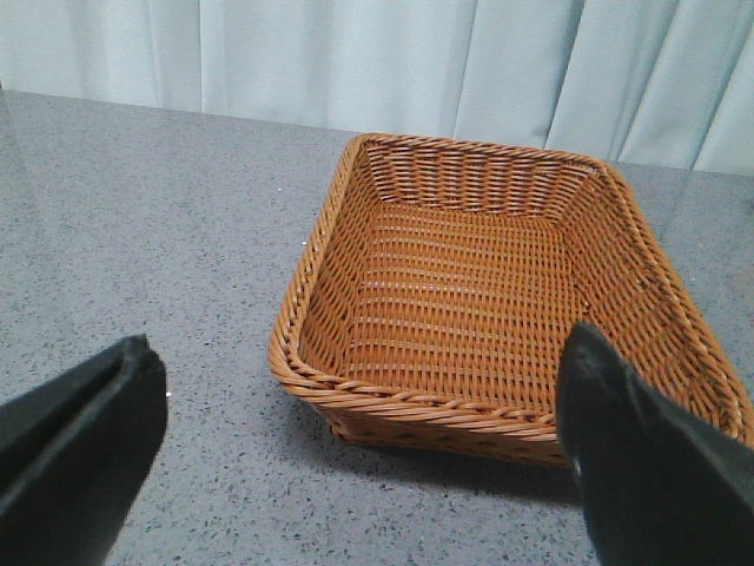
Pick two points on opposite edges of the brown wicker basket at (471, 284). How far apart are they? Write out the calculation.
True size ≈ 24.0 cm
Edges: (292, 279), (706, 325)
Apparent size = sqrt((706 - 292)^2 + (325 - 279)^2) = 417 px
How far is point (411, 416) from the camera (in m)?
0.261
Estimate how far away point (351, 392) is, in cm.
26.6
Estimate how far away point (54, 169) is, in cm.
56.7
